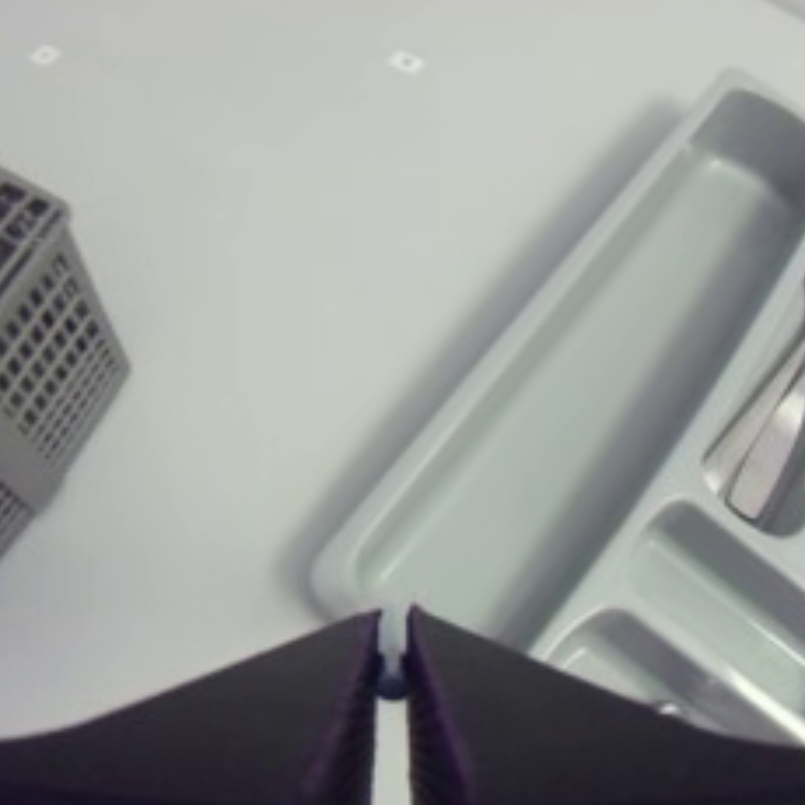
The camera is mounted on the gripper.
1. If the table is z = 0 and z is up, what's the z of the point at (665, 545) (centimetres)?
1.6 cm
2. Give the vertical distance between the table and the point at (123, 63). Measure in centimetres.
0.0 cm
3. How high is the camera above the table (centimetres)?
32.2 cm
